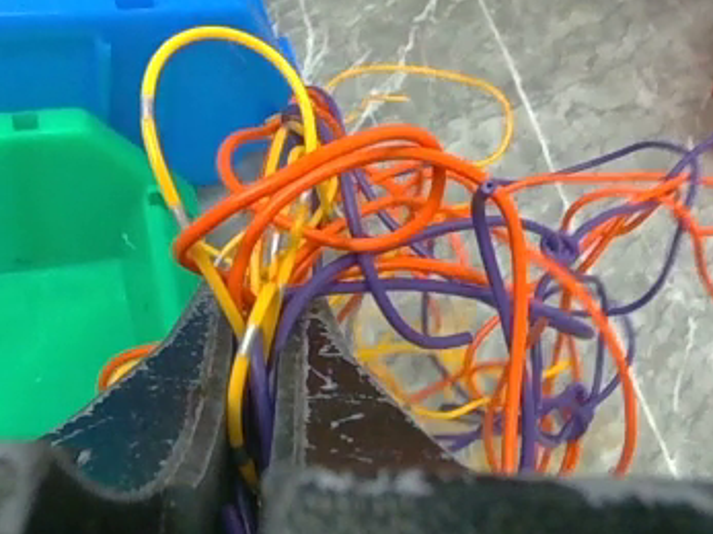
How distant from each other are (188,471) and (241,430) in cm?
1.8

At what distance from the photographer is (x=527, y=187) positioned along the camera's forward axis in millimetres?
394

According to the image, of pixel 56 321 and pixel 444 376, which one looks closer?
pixel 56 321

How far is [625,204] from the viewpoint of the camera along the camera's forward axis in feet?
1.311

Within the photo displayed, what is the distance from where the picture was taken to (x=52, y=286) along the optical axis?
1.018 ft

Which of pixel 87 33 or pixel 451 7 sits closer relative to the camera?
pixel 87 33

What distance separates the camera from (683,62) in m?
0.468

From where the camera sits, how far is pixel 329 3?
0.423m

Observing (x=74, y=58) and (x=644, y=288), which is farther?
(x=644, y=288)

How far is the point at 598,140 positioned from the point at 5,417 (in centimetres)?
28.7

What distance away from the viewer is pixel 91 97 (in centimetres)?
26.2

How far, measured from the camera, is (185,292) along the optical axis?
278 mm

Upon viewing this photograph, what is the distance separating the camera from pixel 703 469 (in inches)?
13.66

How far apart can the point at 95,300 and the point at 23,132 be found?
8.1cm

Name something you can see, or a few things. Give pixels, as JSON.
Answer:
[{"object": "cables", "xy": [428, 247]}]

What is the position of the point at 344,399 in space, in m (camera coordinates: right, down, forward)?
(-0.001, 0.014, 0.093)

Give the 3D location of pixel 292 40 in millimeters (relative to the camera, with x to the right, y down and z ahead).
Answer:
(-30, -105, 404)

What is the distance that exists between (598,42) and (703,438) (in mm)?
211
